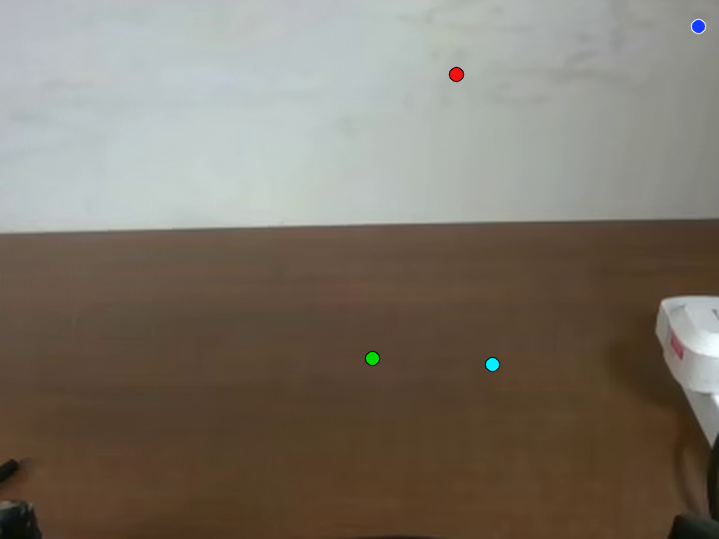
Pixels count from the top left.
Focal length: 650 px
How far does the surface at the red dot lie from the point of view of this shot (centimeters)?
About 57.0 centimeters.
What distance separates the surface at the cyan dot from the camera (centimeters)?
Somewhere near 41.8 centimeters.
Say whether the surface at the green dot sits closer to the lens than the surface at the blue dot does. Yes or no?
yes
